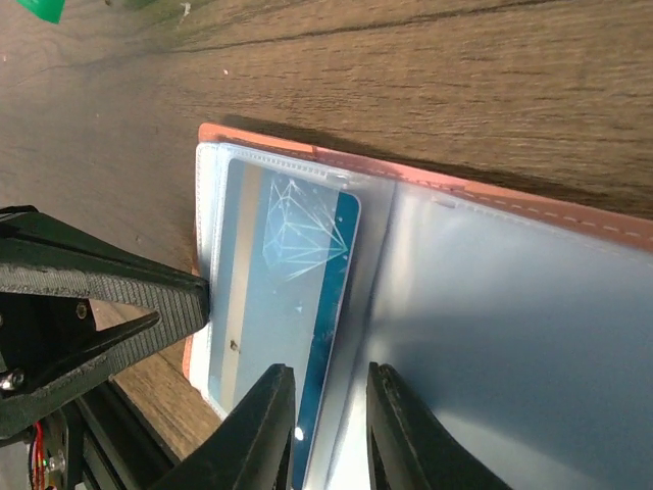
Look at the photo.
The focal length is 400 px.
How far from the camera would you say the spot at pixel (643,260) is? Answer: 6.2 cm.
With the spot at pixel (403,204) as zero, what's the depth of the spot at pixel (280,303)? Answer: 2.3 cm.
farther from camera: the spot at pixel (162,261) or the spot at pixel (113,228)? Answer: The spot at pixel (113,228).
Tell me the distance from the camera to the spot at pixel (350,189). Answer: 9.3 cm.
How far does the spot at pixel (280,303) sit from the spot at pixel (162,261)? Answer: 9.6 cm.
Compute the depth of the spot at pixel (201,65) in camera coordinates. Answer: 15.6 cm.
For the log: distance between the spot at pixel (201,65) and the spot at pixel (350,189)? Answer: 10.1 cm.
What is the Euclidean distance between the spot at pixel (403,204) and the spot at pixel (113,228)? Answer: 19.4 cm.
